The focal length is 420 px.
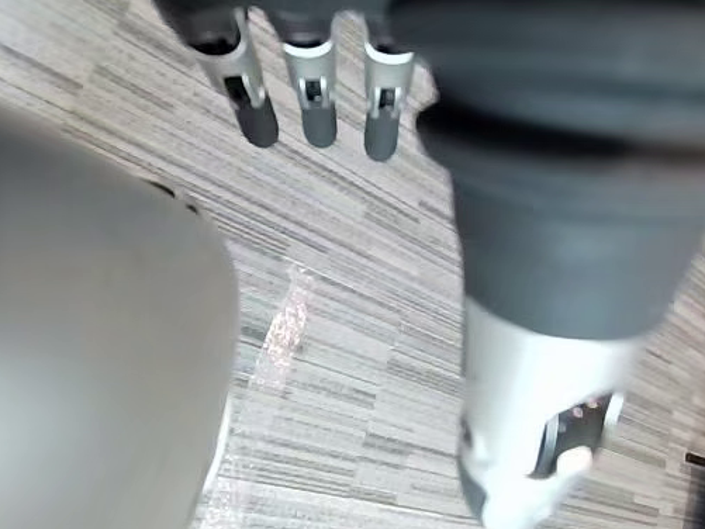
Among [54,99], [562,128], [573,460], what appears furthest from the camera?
[54,99]

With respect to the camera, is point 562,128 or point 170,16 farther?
point 170,16

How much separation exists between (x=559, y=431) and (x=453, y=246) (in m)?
0.79

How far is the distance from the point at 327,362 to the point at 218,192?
12.59 inches

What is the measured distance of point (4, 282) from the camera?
0.08 meters

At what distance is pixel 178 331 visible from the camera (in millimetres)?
100

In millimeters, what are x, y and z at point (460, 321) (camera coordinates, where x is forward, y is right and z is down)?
(844, 217, 114)

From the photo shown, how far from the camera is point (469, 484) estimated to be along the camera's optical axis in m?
0.10

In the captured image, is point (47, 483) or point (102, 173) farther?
point (102, 173)

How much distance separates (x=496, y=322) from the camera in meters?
0.08

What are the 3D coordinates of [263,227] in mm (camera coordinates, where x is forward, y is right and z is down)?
(671, -139, -59)

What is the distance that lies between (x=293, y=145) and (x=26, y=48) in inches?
14.23

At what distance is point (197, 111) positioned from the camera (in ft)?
2.09

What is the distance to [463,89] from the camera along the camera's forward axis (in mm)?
64

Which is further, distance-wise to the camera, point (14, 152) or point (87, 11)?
point (87, 11)

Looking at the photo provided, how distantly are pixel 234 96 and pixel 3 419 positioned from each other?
108mm

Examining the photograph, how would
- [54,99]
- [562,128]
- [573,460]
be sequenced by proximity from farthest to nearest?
1. [54,99]
2. [573,460]
3. [562,128]

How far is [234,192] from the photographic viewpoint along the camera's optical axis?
2.143 ft

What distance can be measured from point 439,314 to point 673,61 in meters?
0.79

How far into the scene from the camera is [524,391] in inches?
3.18

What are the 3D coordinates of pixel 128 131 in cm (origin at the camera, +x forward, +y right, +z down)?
(59.1, -30.7, -18.3)

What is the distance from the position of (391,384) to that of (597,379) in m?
0.71

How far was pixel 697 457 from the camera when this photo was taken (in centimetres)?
118.0
